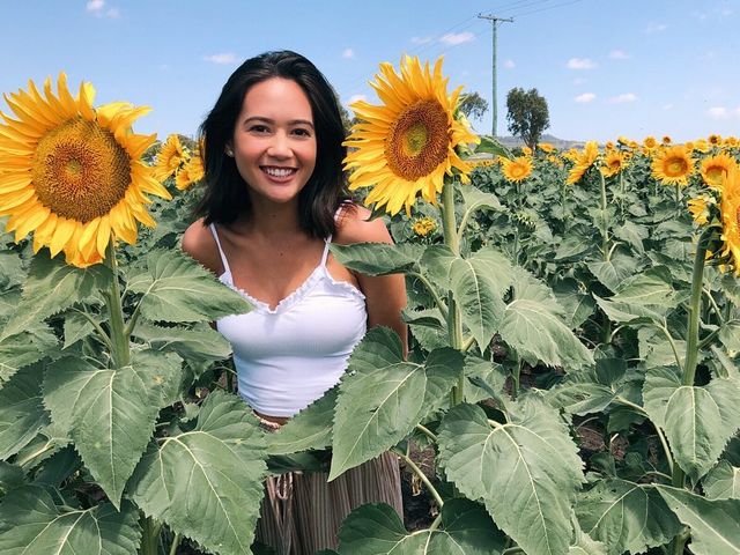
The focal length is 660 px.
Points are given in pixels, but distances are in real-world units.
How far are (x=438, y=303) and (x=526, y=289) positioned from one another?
12.1 inches

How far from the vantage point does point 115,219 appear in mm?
1384

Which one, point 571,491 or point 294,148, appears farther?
point 294,148

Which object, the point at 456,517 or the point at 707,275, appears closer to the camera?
the point at 456,517

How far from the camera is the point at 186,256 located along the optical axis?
5.35 feet

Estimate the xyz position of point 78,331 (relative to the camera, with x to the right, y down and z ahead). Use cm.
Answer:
(-82, 15, 186)

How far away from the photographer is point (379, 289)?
2.46 metres

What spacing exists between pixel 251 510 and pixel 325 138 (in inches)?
56.1

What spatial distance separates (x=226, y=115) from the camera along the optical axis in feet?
7.80

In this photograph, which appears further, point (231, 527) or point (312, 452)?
point (312, 452)

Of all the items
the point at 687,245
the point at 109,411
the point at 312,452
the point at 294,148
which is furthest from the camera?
the point at 687,245

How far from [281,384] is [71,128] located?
4.21 feet

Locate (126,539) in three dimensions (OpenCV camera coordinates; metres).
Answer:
(-0.54, 0.58, 1.46)

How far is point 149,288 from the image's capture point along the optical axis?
1589 millimetres

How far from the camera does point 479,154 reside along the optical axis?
5.29 ft

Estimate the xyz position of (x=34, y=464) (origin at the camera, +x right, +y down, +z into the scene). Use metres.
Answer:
(-0.89, 0.49, 1.74)

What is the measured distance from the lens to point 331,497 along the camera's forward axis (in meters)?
2.38

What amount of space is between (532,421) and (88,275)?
1.11 m

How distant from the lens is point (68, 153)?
1376mm

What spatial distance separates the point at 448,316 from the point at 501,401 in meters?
0.27

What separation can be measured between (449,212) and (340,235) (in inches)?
33.6

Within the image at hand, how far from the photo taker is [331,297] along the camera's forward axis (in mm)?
2365

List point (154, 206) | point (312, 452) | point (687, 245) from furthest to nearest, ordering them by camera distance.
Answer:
point (154, 206), point (687, 245), point (312, 452)
